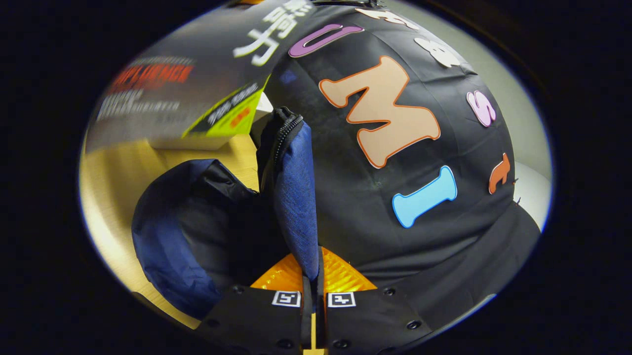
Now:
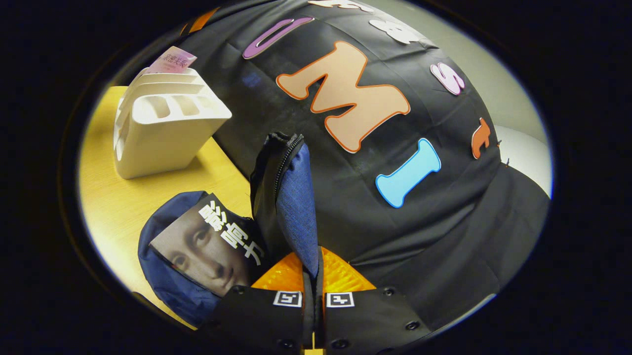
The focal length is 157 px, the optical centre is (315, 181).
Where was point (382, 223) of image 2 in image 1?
[389, 240]
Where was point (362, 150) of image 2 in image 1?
[386, 167]
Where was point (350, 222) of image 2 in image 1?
[358, 233]
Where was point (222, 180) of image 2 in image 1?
[248, 169]
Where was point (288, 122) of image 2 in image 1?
[322, 126]
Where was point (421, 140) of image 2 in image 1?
[444, 167]
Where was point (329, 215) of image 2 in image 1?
[341, 223]
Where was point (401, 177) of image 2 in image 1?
[416, 200]
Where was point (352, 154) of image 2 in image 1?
[377, 169]
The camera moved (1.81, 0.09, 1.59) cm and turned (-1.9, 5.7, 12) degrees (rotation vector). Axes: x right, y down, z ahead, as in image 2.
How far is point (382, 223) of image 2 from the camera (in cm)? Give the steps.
In image 1: (389, 240)
Lens distortion: too large to triangulate
Depth by eye ~ 56.9 cm
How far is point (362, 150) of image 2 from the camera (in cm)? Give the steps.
In image 1: (386, 167)
Lens distortion: small
Without the rotation = (386, 167) rotated by (1.9, -5.7, -12) degrees = (364, 150)
Parallax in x = 364 - 362 = 2 px, too small to triangulate
Depth by eye ~ 47.8 cm
